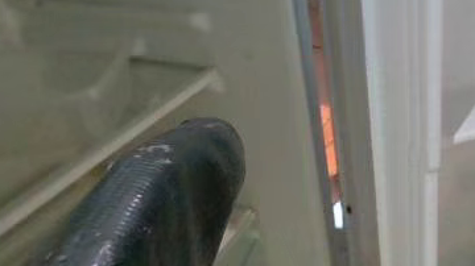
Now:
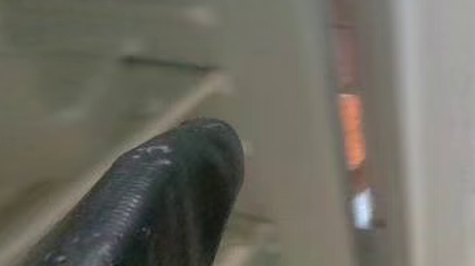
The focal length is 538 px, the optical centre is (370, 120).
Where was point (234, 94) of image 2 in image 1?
[224, 91]
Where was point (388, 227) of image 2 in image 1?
[357, 214]
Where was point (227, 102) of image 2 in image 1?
[218, 98]
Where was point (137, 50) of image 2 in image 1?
[142, 52]
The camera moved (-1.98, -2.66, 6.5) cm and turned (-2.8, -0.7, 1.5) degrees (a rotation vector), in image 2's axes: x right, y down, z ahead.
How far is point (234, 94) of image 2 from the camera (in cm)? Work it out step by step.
Same point in image 1: (224, 91)
Lens distortion: small
With the camera's turn undone = (224, 91) rotated by (2.8, 0.7, -1.5) degrees = (229, 68)
Shift in y = 68 - 94 = -26 px
Pixels from centre = 68 - 120 = -52 px
Depth = (focal length * move down - pixels from centre * move ahead) / shift = (538 * (-2.66) - (-52) * 6.5) / (-26) = (-1431.08 - (-338)) / (-26) = -1093.08 / (-26) = 42.0 cm
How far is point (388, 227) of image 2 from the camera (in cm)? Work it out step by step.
Same point in image 1: (357, 214)
Lens distortion: small
With the camera's turn undone = (357, 214) rotated by (2.8, 0.7, -1.5) degrees = (366, 187)
Shift in y = 187 - 227 = -40 px
Pixels from centre = 187 - 120 = 67 px
Depth = (focal length * move down - pixels from centre * move ahead) / shift = (538 * (-2.66) - 67 * 6.5) / (-40) = (-1431.08 - 435.5) / (-40) = -1866.58 / (-40) = 46.7 cm
